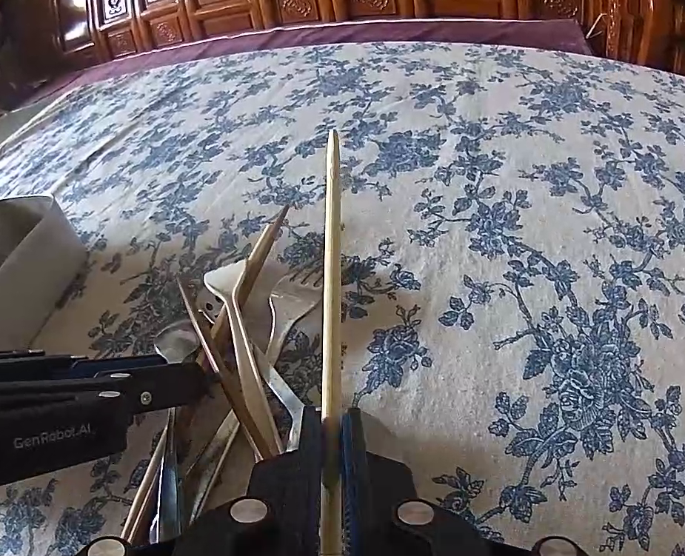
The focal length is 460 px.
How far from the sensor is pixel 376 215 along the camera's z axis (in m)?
0.278

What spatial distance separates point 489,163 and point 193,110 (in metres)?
0.331

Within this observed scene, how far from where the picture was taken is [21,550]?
0.150 m

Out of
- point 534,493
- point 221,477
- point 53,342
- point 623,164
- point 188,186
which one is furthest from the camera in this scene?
point 188,186

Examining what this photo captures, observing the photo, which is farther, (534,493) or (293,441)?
(293,441)

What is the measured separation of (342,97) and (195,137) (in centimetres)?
14.5

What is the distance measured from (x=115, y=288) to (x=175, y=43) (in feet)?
4.470

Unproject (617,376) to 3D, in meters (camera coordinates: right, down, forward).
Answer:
(0.125, 0.042, 0.177)

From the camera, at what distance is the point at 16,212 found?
30.3cm

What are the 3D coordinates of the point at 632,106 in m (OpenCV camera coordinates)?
(0.279, -0.171, 0.355)

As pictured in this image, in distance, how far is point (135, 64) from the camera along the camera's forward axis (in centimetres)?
119.6

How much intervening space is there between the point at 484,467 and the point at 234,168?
285 millimetres

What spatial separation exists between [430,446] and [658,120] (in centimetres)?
37.6

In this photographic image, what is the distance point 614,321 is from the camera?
7.77 inches

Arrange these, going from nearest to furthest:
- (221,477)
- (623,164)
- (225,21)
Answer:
(221,477) → (623,164) → (225,21)

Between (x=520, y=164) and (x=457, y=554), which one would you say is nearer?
(x=457, y=554)

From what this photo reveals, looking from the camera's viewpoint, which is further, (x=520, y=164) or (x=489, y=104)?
(x=489, y=104)

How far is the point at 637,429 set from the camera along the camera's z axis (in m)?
0.157

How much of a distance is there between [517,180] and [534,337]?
0.426 feet

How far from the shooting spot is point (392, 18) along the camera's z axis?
1.059 metres

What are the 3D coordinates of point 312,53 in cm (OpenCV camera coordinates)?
(-3.6, -29.0, 53.8)

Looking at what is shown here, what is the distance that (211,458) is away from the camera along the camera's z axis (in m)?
0.180

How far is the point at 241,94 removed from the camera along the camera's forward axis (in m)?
0.472
